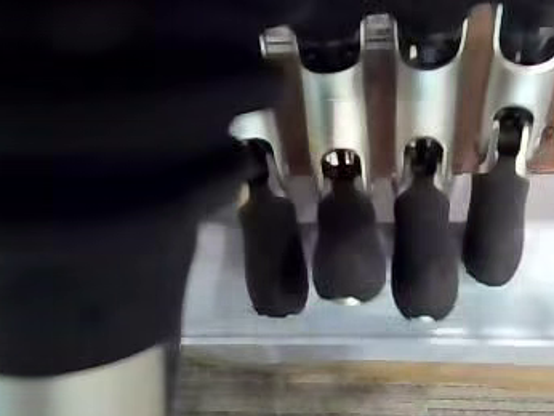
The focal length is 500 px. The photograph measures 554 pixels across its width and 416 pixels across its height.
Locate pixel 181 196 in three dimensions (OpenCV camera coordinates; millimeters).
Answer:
(-11, -1, 62)

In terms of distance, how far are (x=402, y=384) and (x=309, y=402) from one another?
0.107m

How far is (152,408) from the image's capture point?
0.074 m

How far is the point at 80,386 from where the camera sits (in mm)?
66

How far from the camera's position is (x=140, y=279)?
6.3 centimetres

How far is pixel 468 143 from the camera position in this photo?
0.110 metres

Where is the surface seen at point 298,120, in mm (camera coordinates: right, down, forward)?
(4, -17, 102)

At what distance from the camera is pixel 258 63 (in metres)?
0.064

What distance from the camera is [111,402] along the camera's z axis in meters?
0.068

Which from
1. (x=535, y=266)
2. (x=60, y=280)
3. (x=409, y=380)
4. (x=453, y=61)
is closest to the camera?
(x=60, y=280)

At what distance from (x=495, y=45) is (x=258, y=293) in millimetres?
69

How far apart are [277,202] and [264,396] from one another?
1.661 ft

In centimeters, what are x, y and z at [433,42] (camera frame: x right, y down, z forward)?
(2.7, -2.8, 8.7)

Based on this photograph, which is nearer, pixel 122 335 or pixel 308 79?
pixel 122 335

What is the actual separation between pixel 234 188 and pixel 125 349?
2.5 centimetres

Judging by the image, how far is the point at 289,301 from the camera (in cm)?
11.3

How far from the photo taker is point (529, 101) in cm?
9.4

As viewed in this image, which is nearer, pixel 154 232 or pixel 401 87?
pixel 154 232

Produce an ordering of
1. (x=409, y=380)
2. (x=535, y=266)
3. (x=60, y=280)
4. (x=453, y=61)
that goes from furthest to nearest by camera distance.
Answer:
(x=409, y=380)
(x=535, y=266)
(x=453, y=61)
(x=60, y=280)

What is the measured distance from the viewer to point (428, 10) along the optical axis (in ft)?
0.256

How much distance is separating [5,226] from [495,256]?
0.091m

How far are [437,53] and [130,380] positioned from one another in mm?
72
